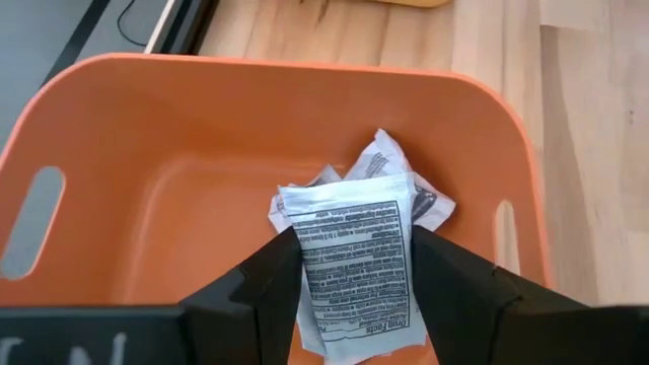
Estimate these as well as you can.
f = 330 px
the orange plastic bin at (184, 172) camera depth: 8 in.
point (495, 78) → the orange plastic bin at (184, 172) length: 9 in.
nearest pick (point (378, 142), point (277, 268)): Point (277, 268).
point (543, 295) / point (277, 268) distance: 2 in.
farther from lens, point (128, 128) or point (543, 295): Point (128, 128).
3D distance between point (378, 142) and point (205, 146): 4 in.
